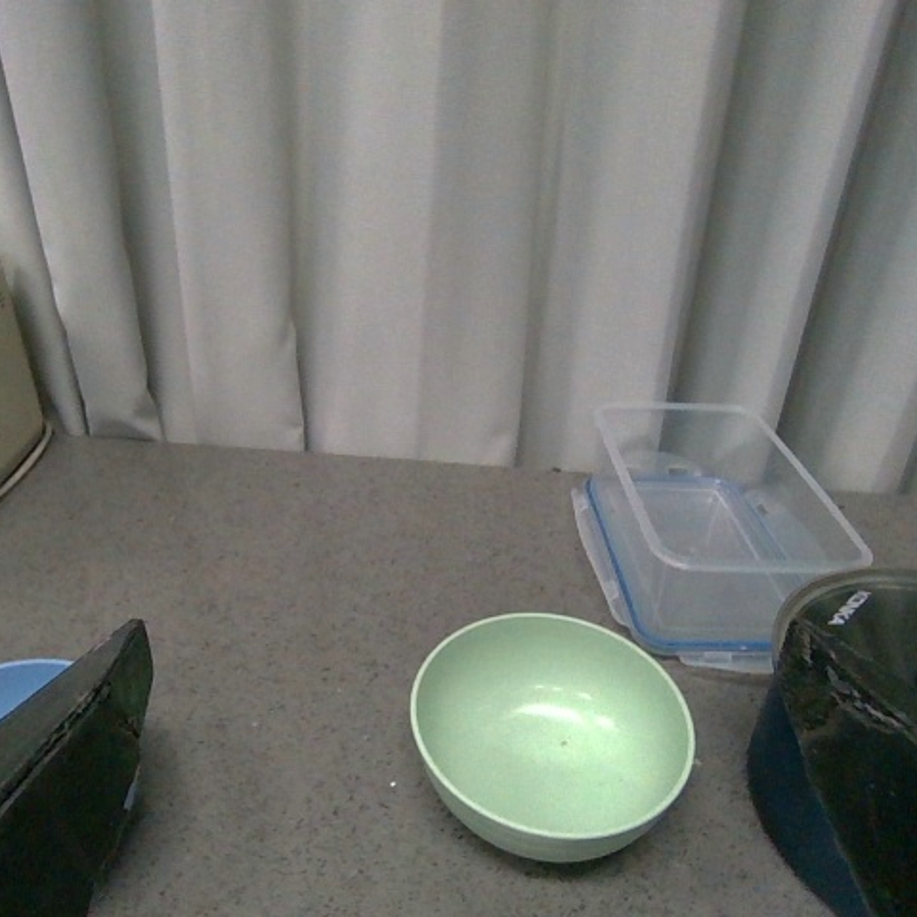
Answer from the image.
Query: you're the gripper. is the green bowl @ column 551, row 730 less than 0.2 meters from your fingertips? Return a boolean.
Result: False
